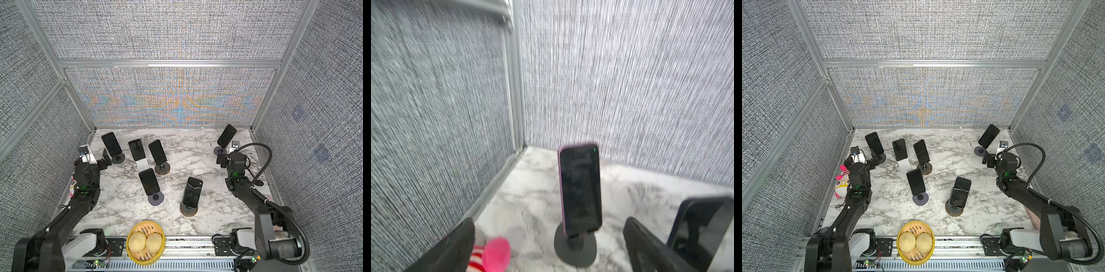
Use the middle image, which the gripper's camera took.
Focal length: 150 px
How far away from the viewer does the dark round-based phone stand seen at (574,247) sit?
~288 mm
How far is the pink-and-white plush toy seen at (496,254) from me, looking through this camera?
~209 mm
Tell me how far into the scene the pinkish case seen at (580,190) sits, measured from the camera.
~249 mm
